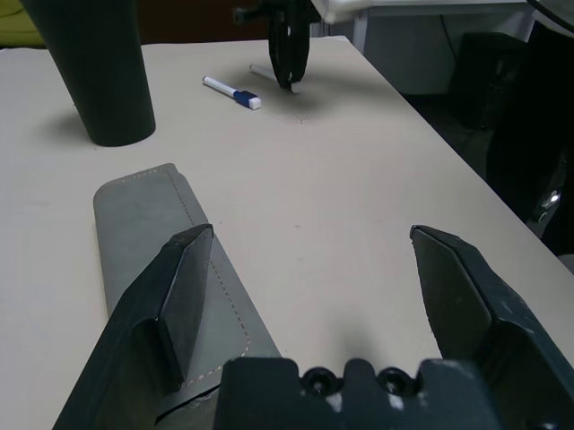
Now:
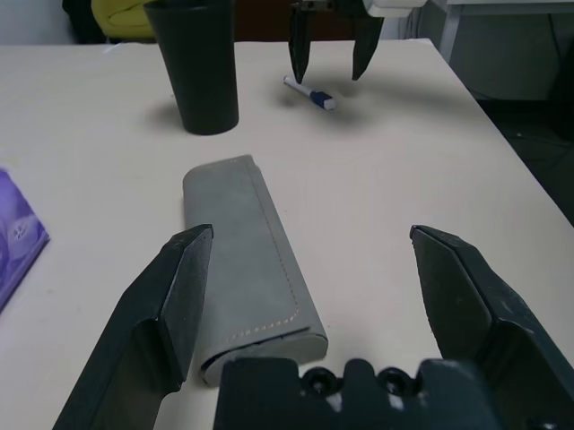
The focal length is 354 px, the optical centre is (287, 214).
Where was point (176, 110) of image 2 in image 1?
[78, 120]
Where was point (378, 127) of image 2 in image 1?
[307, 124]
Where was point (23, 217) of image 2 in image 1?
out of view
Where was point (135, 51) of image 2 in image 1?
[24, 56]
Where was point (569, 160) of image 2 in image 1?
[473, 145]
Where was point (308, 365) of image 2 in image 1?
hidden
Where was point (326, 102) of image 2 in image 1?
[251, 101]
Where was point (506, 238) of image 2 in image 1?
[450, 225]
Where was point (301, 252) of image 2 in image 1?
[244, 267]
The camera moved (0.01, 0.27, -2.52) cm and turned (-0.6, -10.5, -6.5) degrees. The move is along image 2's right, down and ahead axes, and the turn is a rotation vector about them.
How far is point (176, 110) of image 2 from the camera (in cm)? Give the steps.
Match in image 1: (78, 120)
Lens distortion: small
Without the rotation = (78, 120) rotated by (0.6, 10.5, 6.5) degrees = (168, 106)
Disparity in x = 168 − 176 = -8 px, too small to triangulate
Estimated depth ≈ 41.7 cm
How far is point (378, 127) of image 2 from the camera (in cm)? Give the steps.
Match in image 1: (307, 124)
Lens distortion: small
Without the rotation = (307, 124) rotated by (0.6, 10.5, 6.5) degrees = (384, 124)
Disparity in x = 384 − 378 = 6 px, too small to triangulate
Estimated depth ≈ 35.9 cm
